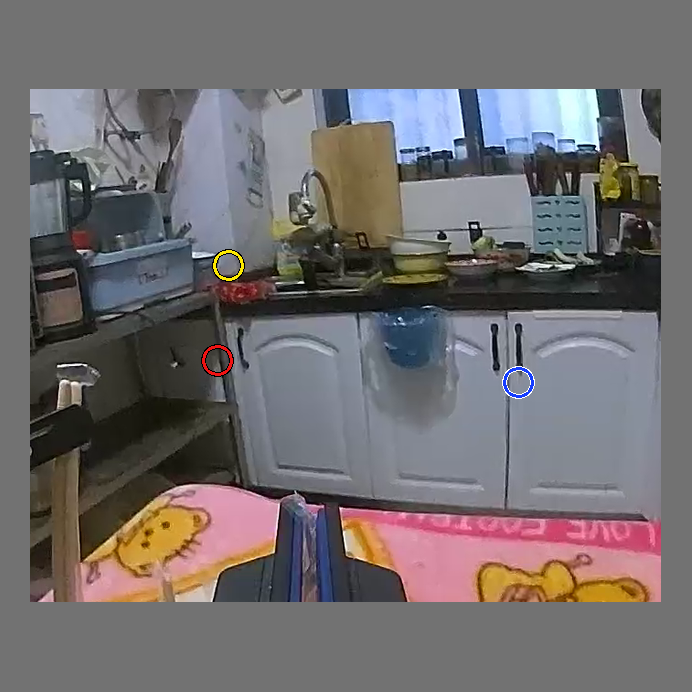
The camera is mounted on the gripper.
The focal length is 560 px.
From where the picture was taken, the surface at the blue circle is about 4.7 feet away.
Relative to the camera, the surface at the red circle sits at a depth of 5.6 feet.
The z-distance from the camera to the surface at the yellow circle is 6.4 feet.
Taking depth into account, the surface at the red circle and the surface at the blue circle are 3.0 feet apart.
